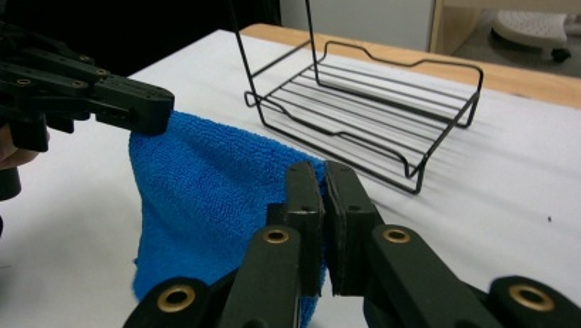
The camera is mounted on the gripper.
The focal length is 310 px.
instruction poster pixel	No instruction poster visible
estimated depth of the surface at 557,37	1379 millimeters
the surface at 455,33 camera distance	1552 millimeters
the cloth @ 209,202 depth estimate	171 millimeters
